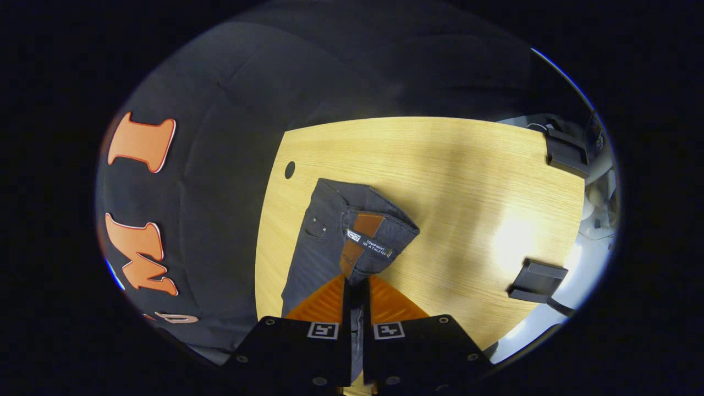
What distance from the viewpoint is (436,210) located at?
0.744ft

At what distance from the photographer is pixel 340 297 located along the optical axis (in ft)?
0.332

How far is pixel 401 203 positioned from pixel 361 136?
18.0 centimetres

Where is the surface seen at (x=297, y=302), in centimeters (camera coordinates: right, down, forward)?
(-14.3, 28.9, 37.1)

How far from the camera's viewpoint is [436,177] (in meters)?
0.234

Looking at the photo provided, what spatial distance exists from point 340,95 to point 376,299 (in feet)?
2.478

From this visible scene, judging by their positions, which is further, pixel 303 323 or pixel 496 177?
pixel 496 177

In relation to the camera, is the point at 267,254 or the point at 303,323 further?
the point at 267,254

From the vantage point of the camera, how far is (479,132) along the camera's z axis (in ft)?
0.639

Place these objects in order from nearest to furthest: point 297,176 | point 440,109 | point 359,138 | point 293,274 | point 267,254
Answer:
point 359,138
point 293,274
point 297,176
point 267,254
point 440,109

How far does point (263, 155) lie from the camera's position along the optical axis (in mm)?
506

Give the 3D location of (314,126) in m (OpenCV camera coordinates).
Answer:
(-0.109, -0.244, 0.453)

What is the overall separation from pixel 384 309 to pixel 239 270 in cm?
67.8

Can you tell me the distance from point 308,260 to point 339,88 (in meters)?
0.701

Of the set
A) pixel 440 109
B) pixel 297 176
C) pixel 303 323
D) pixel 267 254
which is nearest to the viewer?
pixel 303 323

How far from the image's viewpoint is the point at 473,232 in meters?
0.188

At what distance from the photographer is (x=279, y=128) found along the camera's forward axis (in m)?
0.511

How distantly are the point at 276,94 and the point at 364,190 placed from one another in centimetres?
48.5

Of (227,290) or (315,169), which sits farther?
(227,290)

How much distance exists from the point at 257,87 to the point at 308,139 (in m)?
0.280

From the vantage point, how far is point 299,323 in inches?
2.50

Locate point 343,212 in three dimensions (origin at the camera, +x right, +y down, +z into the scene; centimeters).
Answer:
(-1.7, 2.0, 31.1)

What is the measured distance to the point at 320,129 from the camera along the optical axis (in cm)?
43.0
